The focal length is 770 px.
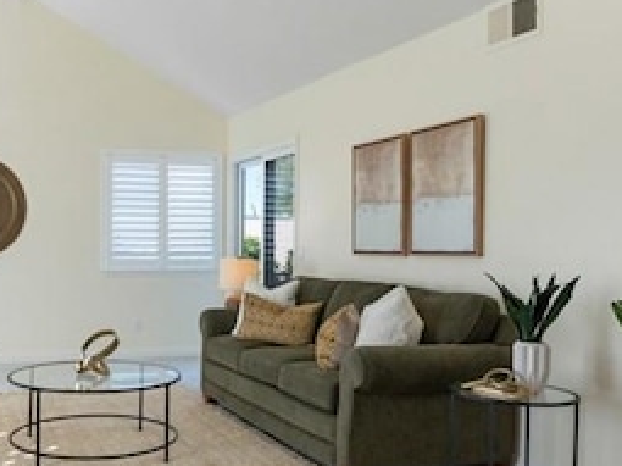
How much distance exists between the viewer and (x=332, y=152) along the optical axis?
5.70 meters

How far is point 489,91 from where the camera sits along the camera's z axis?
4161 millimetres

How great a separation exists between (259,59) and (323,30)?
3.19 feet

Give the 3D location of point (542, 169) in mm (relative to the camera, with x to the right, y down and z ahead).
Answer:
(1053, -293, 3801)

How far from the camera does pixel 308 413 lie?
3.74m

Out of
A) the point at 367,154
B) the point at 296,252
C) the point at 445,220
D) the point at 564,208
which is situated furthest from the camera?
the point at 296,252

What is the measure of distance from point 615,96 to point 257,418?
2451mm

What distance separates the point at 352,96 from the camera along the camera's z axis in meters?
5.46

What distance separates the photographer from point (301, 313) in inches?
190

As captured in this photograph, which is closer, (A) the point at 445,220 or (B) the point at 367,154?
(A) the point at 445,220

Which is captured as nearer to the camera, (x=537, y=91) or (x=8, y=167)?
(x=537, y=91)

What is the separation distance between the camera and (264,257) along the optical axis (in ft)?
23.2

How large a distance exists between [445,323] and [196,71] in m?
3.77

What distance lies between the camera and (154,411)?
16.0 ft

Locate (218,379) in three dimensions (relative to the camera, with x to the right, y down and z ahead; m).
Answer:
(-0.62, 0.95, 4.91)

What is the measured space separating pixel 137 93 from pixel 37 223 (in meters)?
1.56

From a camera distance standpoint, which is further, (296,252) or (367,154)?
(296,252)

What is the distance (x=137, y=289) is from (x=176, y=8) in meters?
2.72

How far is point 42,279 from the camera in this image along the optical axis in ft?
22.1

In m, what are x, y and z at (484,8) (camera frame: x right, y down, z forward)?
(0.86, -1.16, 4.18)

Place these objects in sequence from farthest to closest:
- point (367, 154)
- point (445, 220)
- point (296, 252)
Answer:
1. point (296, 252)
2. point (367, 154)
3. point (445, 220)

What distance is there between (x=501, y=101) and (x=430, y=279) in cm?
110

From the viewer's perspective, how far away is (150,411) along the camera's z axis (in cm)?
490
